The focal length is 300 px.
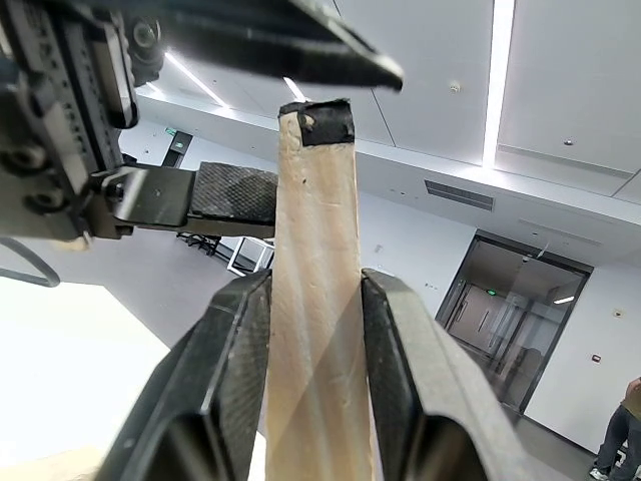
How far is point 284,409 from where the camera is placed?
0.094 m

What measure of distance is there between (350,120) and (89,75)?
0.093 meters

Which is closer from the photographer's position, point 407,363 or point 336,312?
point 407,363

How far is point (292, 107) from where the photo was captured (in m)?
0.105

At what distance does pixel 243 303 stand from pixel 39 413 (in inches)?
16.31

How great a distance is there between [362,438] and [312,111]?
4.21 inches

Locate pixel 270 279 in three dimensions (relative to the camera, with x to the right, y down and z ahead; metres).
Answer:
(-0.016, 0.007, 0.100)

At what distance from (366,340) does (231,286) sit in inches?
1.69

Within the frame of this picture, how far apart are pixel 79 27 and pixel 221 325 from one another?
10.8 cm

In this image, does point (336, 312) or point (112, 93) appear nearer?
point (336, 312)

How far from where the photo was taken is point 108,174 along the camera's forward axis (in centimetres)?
12.0

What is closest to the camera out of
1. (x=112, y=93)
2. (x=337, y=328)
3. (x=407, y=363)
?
(x=407, y=363)

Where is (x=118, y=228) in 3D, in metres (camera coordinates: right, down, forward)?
(-0.085, -0.013, 0.129)

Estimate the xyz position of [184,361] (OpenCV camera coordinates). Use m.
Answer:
(-0.028, 0.021, 0.064)

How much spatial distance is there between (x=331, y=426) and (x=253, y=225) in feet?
0.262

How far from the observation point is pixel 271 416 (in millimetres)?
96

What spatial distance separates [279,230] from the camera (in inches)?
4.04

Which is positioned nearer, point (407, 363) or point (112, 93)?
point (407, 363)

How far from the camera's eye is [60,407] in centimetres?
35.2

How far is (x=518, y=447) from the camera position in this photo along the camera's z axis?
0.180ft

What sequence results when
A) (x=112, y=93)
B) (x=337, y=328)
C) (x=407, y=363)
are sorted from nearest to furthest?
(x=407, y=363)
(x=337, y=328)
(x=112, y=93)

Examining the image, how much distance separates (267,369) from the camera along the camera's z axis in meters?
0.095

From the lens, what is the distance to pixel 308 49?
0.284ft
